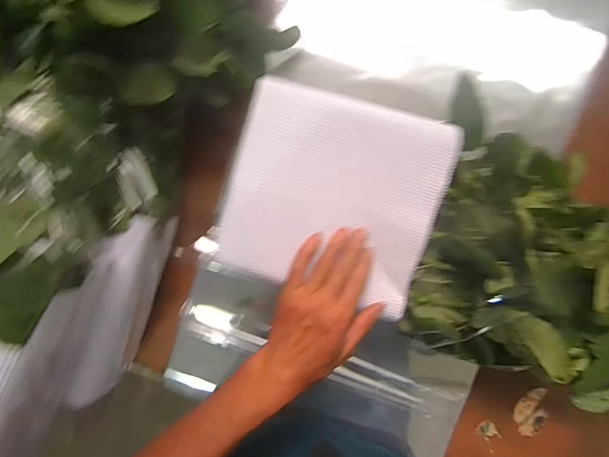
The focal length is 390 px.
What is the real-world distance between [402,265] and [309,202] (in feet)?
0.408

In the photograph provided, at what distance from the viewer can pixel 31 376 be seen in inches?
11.75

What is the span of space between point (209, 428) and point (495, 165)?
385mm

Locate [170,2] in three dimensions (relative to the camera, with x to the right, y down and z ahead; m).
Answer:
(-0.132, -0.224, 0.388)

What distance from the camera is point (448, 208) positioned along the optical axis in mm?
412

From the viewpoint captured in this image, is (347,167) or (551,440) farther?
(551,440)

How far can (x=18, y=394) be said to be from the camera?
0.286 meters

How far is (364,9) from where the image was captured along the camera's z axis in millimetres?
582

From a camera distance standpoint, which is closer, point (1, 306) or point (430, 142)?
point (1, 306)

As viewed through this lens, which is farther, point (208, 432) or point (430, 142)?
point (430, 142)

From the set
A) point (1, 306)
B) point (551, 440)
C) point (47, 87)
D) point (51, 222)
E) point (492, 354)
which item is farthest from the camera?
point (551, 440)

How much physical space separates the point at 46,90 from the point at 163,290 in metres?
0.300

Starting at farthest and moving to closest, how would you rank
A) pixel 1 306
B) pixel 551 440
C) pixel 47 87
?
pixel 551 440, pixel 47 87, pixel 1 306

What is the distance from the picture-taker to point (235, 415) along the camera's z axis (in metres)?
0.351

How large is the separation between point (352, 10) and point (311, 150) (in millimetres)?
321

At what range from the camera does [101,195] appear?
15.19 inches

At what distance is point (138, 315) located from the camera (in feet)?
1.627

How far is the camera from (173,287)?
22.12 inches

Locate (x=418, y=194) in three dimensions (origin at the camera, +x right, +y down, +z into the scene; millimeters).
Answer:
(119, -35, 408)

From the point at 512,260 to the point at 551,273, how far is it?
43 millimetres

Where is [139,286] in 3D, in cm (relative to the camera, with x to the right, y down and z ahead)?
(-19.4, 6.8, 46.1)

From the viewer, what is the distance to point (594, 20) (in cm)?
50.9

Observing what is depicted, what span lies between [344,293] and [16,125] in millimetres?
317
